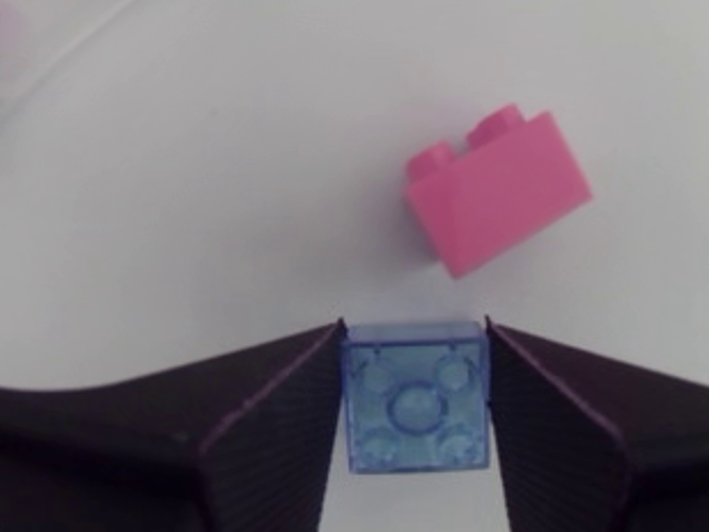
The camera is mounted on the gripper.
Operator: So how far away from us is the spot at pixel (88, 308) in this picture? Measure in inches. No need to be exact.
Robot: 5 in
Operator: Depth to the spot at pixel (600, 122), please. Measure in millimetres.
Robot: 117 mm
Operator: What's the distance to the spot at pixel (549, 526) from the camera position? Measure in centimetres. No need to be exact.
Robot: 6 cm
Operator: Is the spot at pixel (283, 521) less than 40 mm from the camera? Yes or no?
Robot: no
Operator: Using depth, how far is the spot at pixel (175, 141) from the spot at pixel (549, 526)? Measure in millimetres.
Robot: 117 mm
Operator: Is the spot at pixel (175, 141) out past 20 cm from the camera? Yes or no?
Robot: no
